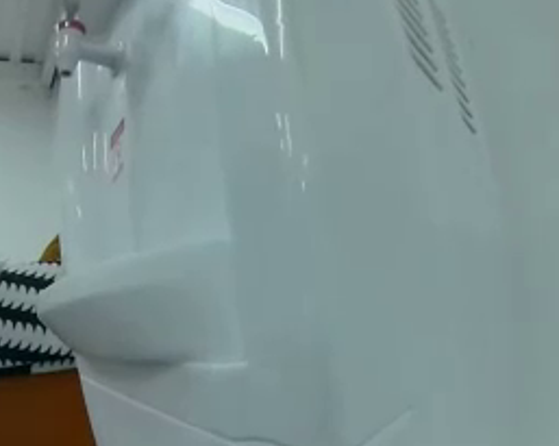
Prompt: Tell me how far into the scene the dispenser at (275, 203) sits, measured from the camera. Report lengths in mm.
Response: 77

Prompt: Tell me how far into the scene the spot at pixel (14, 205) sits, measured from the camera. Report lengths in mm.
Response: 2282

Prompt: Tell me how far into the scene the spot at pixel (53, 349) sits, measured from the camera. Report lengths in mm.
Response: 475

